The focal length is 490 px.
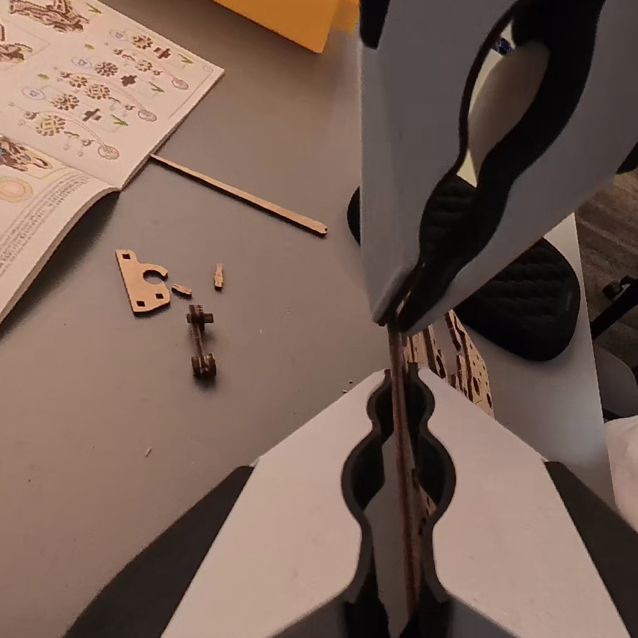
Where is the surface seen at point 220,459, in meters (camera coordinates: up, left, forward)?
(-0.064, 0.042, 0.220)

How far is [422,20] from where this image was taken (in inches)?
3.80

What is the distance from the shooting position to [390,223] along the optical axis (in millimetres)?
118

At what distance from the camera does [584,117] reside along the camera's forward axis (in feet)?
0.34

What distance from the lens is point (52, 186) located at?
0.27 metres

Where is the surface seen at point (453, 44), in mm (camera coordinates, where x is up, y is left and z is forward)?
(49, -26, 98)

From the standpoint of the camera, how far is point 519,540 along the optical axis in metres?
0.07

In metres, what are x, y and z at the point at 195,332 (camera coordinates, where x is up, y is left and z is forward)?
(-0.010, 0.055, 0.247)

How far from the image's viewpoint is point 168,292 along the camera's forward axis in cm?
26.6

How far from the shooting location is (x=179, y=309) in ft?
0.87

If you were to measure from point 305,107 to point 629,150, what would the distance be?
1.117ft

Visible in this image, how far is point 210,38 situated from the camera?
0.43 m

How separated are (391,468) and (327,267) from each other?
136 millimetres

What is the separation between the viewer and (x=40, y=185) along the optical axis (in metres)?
0.27
